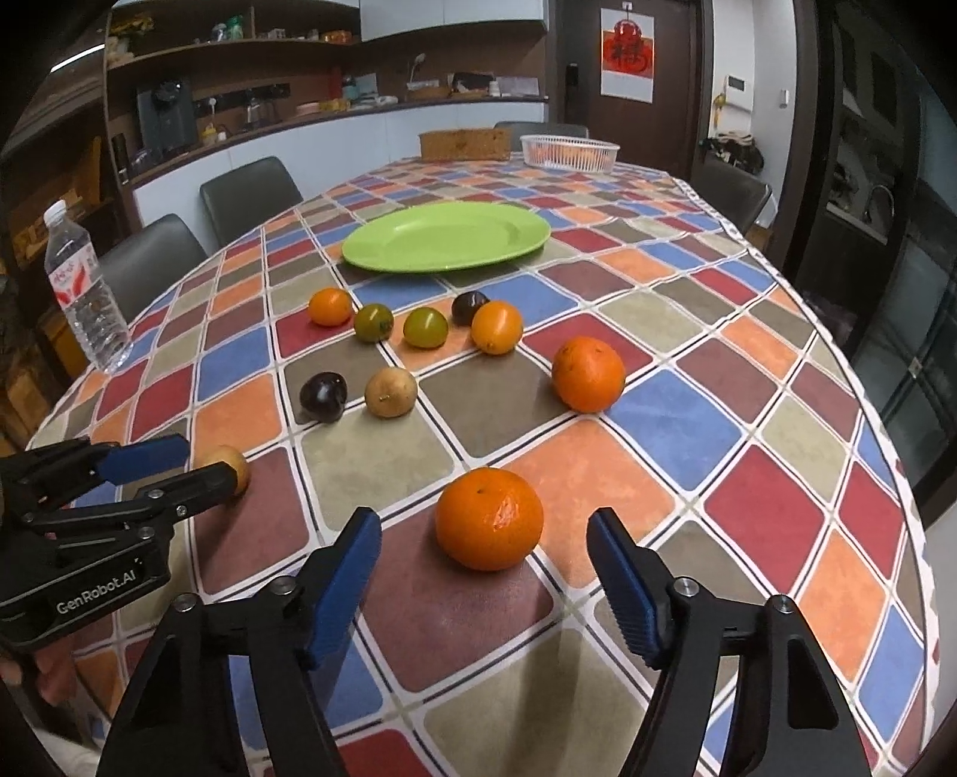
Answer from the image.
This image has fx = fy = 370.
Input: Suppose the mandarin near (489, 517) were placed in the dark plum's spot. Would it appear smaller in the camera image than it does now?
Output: yes
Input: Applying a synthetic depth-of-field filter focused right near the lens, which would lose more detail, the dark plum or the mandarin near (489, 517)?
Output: the dark plum
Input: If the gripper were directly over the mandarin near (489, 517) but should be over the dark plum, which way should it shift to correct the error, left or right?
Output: left
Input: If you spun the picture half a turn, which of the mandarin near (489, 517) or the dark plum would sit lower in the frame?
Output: the dark plum
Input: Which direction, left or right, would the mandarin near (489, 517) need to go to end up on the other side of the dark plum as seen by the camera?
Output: left
